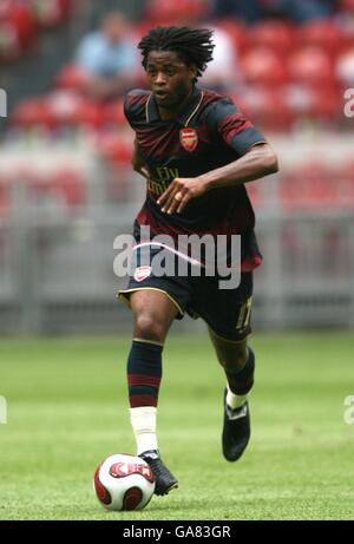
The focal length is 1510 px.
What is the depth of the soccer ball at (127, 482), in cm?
727.7
